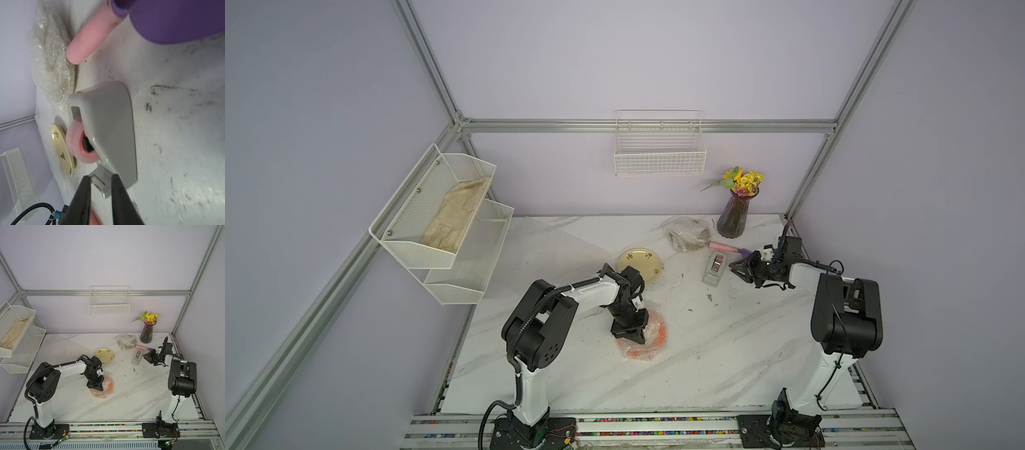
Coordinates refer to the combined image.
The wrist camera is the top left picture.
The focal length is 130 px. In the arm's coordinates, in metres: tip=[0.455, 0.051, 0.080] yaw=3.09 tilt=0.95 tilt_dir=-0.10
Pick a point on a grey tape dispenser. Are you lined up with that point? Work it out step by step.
Grey tape dispenser: pixel (108, 126)
Where the gripper would land if lowered straight down: (150, 149)
Offset right in the picture: about -0.027 m
Offset up in the picture: about 0.022 m
Picture right, in the arm's axes = (cos(yaw), sin(yaw)) = (cos(3.09), sin(3.09)) = (-0.999, 0.052)
Picture up, in the arm's axes = (-sin(yaw), cos(yaw)) = (-0.052, -0.999)
Move = offset right * picture right + offset up * picture up = -0.027 * (-0.999, 0.052) + 0.022 * (-0.052, -0.999) = (0.026, -0.023) m
Goal = tip + move = (0.455, 0.051) + (0.026, -0.023) = (0.481, 0.028) m
Length of the move = sqrt(0.026^2 + (-0.023)^2) = 0.035 m
Lined up (within 0.02 m)? 0.035 >= 0.02, so no
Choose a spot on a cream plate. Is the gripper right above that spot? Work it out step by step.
Cream plate: pixel (62, 149)
Where the gripper would land if lowered straight down: (150, 149)
Offset right in the picture: about -0.297 m
Offset up in the picture: about -0.204 m
Picture right, in the arm's axes = (cos(yaw), sin(yaw)) = (cos(3.09), sin(3.09)) = (-0.999, 0.052)
Picture up, in the arm's axes = (-sin(yaw), cos(yaw)) = (-0.052, -0.999)
Move = offset right * picture right + offset up * picture up = -0.297 * (-0.999, 0.052) + (-0.204) * (-0.052, -0.999) = (0.307, 0.188) m
Goal = tip + move = (0.455, 0.051) + (0.307, 0.188) = (0.762, 0.239) m
Length of the move = sqrt(0.307^2 + 0.188^2) = 0.360 m
Lined up (within 0.02 m)? 0.360 >= 0.02, so no
